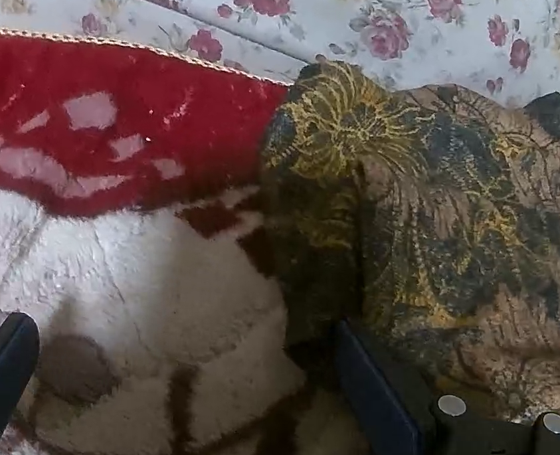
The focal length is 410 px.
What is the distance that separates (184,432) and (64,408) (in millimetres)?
39

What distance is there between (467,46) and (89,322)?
10.27 inches

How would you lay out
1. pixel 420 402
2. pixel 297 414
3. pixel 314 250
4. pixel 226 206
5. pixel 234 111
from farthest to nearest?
pixel 234 111 → pixel 226 206 → pixel 314 250 → pixel 297 414 → pixel 420 402

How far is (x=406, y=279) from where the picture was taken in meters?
0.14

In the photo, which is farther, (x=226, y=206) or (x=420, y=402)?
(x=226, y=206)

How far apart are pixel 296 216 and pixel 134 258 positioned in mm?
62

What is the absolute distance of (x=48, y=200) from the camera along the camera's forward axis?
5.71 inches

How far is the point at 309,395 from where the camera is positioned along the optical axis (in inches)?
4.97

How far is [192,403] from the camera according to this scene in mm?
117

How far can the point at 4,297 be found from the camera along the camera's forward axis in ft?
0.39

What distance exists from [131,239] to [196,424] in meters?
0.07

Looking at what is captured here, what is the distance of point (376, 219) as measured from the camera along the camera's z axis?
0.15 m

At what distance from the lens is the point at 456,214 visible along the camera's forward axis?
172 mm

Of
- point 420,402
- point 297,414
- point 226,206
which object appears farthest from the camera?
point 226,206

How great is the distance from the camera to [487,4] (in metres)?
0.21

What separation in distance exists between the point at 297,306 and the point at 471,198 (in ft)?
0.35

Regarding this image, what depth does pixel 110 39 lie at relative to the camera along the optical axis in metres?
0.23

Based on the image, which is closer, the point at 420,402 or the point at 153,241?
the point at 420,402

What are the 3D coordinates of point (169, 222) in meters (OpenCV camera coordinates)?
(-0.043, -0.002, 0.156)

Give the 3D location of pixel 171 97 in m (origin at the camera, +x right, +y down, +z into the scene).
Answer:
(-0.056, -0.070, 0.206)

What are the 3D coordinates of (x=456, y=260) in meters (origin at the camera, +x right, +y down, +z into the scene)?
(0.072, 0.013, 0.154)

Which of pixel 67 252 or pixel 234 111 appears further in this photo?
pixel 234 111

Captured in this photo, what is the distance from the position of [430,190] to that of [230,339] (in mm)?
110
